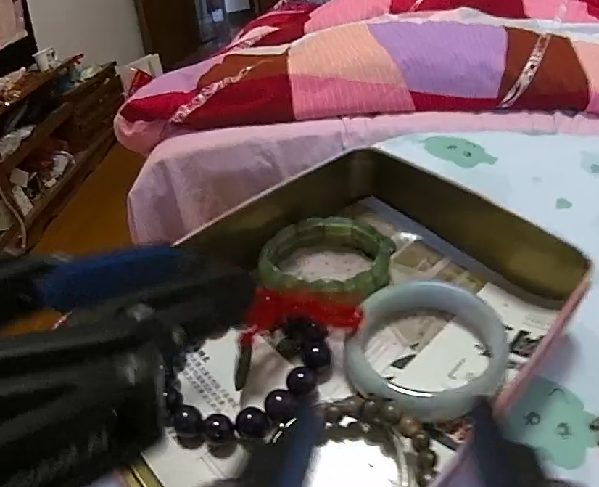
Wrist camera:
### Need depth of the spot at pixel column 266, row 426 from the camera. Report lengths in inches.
I'd estimate 6.6 in.

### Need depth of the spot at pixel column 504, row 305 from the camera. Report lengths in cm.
The depth is 20.9 cm.

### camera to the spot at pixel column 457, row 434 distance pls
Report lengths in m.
I'd say 0.158 m.

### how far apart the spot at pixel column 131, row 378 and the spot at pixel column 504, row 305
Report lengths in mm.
My estimate is 191 mm.

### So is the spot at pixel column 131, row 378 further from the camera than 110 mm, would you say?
no

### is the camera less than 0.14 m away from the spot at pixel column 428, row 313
no

